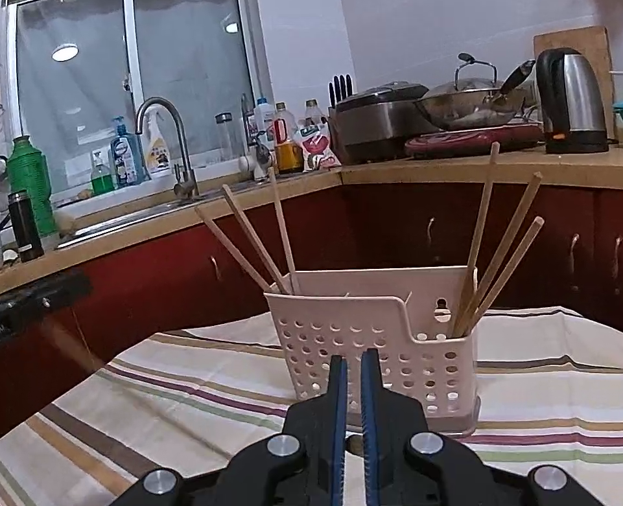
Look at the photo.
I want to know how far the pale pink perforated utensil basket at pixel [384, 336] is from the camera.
Approx. 31.0 cm

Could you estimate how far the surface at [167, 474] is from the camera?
Approx. 6.8 cm

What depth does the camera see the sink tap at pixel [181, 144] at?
Approx. 129.8 cm

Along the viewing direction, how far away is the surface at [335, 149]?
Approx. 136.1 cm

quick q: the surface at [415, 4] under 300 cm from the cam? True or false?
True

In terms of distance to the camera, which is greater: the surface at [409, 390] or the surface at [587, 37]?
The surface at [587, 37]

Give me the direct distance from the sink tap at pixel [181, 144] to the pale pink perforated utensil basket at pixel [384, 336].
Approx. 119.8 cm

